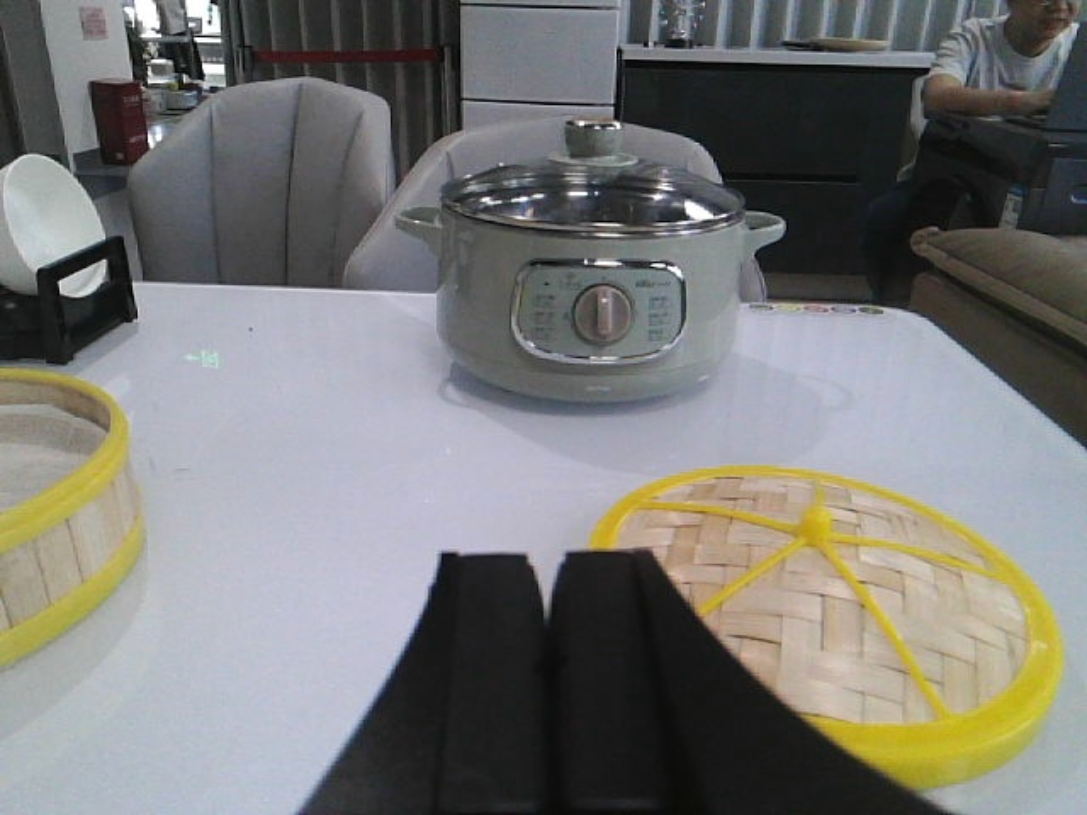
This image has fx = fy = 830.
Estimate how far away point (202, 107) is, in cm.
149.2
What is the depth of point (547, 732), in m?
0.087
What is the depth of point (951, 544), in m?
0.431
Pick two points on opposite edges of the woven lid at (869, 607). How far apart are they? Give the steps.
Physical span ≈ 21.5 cm
Opposite edges: (693, 472), (1033, 734)
Span in pixels = √((1033 − 693)² + (734 − 472)²) = 429 px
